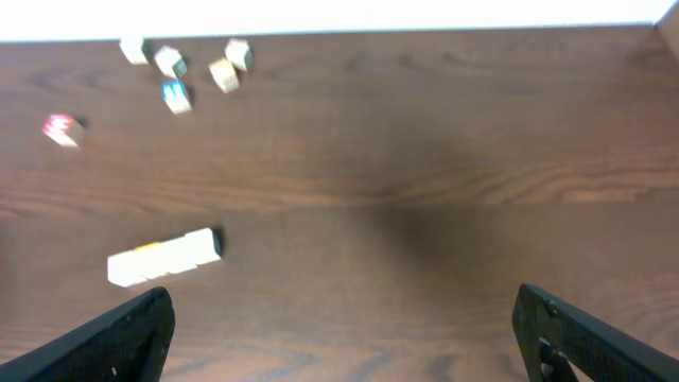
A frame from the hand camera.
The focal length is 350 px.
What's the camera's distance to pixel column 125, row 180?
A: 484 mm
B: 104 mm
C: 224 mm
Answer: A
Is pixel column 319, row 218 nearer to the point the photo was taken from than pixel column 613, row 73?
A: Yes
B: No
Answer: A
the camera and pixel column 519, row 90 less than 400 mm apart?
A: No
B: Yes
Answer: A
